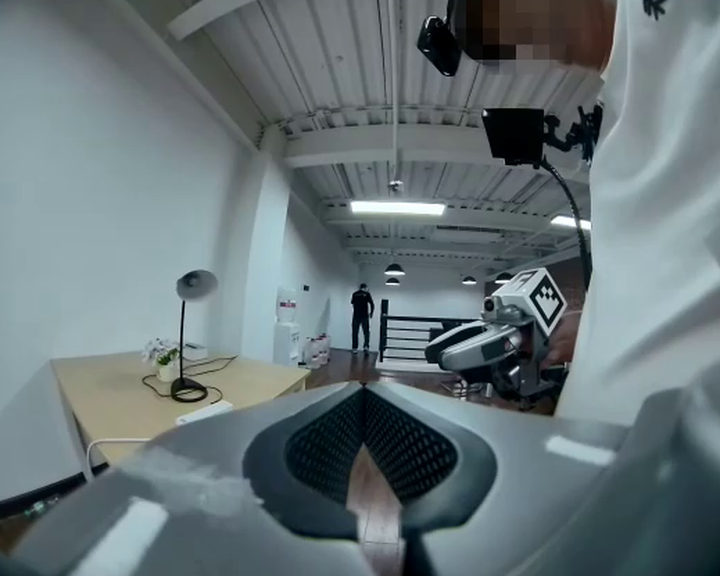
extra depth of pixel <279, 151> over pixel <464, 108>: 0.35 m
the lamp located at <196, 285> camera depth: 0.63 m
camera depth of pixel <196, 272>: 0.61 m
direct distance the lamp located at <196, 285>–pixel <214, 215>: 1.10 m
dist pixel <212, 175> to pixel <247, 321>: 1.21 m
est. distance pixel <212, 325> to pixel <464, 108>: 2.86 m
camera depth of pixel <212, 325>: 1.48 m
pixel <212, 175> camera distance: 1.30 m
